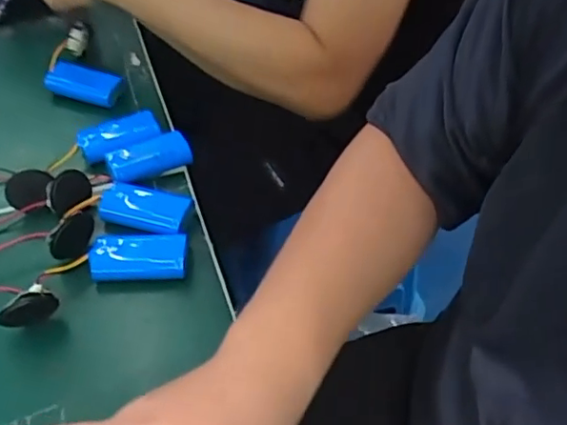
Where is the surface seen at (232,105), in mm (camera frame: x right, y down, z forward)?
(-59, -124, 689)

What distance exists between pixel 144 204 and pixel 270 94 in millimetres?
178

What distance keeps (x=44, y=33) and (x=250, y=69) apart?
24.6 cm

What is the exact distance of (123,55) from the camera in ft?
2.069

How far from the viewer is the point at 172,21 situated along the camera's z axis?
1.746 feet

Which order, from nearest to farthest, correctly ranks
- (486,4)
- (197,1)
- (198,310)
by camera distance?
(486,4) → (198,310) → (197,1)

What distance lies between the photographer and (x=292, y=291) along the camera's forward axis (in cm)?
35.0

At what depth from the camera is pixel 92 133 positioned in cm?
51.1

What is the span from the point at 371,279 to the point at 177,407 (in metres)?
0.136

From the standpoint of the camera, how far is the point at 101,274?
43.4cm

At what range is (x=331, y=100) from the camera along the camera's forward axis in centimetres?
59.5

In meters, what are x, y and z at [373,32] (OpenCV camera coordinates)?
(0.087, -0.174, 0.573)

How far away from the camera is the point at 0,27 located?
643 millimetres

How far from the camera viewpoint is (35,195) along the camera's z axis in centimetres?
46.9

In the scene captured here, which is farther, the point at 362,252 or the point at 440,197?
the point at 440,197

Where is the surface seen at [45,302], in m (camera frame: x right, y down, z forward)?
(-0.157, 0.060, 0.399)

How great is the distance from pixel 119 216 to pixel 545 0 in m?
0.332

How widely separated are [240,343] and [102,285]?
153 mm

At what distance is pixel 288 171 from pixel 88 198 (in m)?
0.359

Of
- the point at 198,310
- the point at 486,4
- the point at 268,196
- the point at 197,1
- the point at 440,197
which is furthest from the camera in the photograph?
the point at 268,196

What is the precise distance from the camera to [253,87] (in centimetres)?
56.8

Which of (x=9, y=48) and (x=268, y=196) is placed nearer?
(x=9, y=48)

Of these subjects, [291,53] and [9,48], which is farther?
[9,48]
